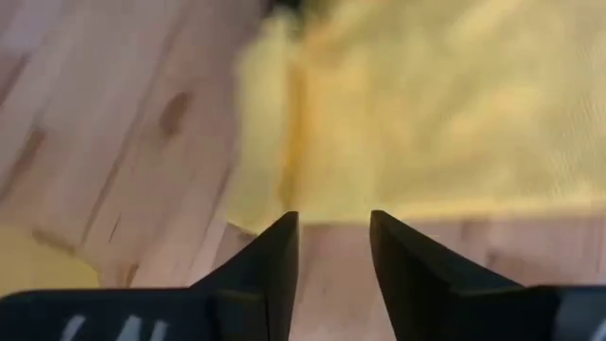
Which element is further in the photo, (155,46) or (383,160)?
(155,46)

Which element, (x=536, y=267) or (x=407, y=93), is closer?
(x=536, y=267)

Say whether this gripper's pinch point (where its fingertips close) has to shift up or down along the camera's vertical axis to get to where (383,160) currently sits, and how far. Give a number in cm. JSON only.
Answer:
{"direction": "up", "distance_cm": 2.5}

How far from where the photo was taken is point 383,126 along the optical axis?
169 millimetres

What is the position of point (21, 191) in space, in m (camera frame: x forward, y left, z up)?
(0.215, 0.200, -0.014)

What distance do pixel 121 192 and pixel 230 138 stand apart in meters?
0.080

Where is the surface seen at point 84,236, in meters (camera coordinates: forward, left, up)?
(0.194, 0.140, -0.041)

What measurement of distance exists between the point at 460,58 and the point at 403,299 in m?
0.146

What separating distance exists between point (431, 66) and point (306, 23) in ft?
0.277

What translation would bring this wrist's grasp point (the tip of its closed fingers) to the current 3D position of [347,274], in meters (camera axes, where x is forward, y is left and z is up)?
(0.044, -0.011, -0.032)

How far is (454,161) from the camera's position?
6.14 inches

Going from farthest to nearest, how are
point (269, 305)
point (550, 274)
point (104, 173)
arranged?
point (104, 173) > point (550, 274) > point (269, 305)

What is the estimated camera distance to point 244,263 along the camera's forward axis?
68mm

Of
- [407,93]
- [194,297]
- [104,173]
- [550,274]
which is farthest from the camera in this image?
[104,173]

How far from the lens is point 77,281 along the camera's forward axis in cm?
18.6

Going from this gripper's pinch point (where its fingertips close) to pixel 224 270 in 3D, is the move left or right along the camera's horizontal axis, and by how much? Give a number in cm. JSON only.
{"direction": "left", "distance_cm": 2.8}

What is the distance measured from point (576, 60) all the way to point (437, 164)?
0.291ft

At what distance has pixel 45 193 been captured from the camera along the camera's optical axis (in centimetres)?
21.0

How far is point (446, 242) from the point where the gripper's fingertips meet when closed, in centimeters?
7.1

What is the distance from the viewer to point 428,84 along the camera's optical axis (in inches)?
6.67

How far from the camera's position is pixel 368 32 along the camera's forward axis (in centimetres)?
18.7

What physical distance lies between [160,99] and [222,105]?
0.048 meters

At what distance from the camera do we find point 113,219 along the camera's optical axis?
0.193 metres

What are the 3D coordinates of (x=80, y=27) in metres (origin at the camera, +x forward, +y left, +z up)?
(0.248, 0.183, 0.118)

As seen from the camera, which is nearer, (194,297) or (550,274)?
(194,297)

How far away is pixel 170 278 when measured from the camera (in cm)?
17.4

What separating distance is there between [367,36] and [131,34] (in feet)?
0.586
